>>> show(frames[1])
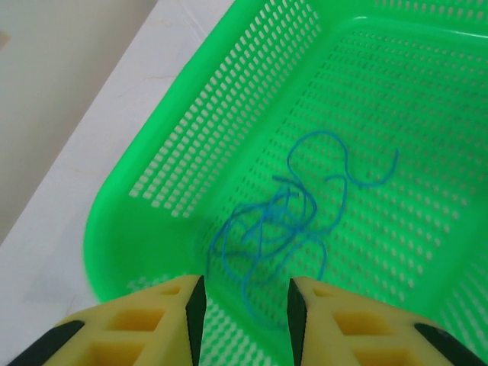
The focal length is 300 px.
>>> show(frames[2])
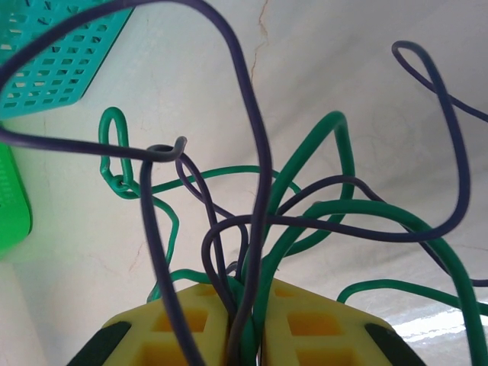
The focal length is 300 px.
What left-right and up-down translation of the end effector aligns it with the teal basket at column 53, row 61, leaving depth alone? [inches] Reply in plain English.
Move 5.1 inches left and 2.2 inches up.
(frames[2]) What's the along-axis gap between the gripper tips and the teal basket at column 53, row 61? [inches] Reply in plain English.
5.7 inches.
